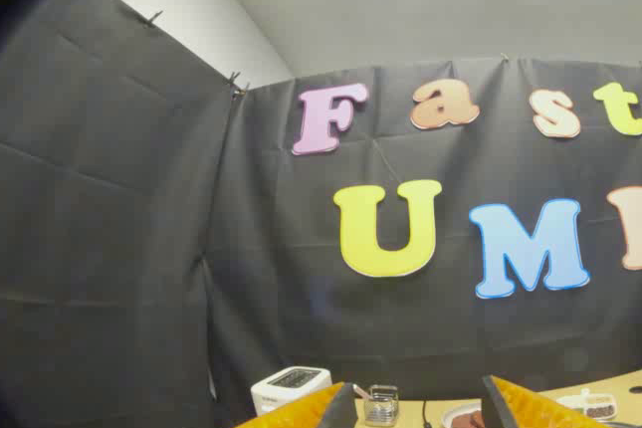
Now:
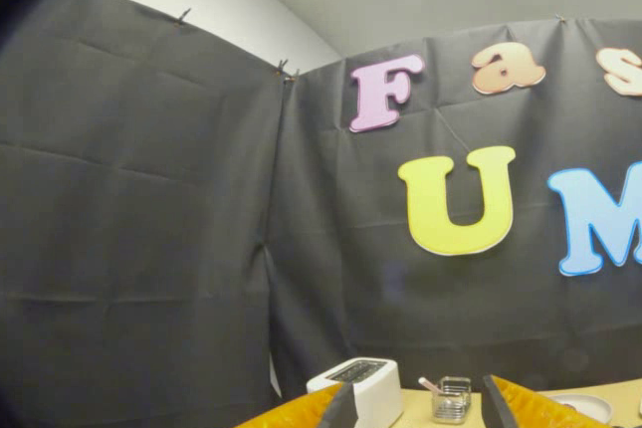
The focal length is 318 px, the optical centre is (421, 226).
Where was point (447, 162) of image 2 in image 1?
[379, 192]
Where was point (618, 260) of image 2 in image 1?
[529, 285]
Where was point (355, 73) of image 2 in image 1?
[303, 95]
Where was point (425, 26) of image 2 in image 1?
[377, 51]
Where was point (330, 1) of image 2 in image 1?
[290, 13]
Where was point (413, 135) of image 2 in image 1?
[350, 163]
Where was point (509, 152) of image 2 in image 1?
[436, 186]
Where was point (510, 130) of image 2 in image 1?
[439, 165]
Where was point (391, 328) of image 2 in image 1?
[321, 341]
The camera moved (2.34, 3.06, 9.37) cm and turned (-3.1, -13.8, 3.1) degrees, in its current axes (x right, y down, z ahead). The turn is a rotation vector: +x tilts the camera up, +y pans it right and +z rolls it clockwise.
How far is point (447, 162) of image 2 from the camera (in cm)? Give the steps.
Match in image 1: (379, 192)
Lens distortion: too large to triangulate
Estimated depth ≈ 93.9 cm
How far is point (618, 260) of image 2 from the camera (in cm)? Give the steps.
Match in image 1: (529, 285)
Lens distortion: too large to triangulate
Estimated depth ≈ 74.9 cm
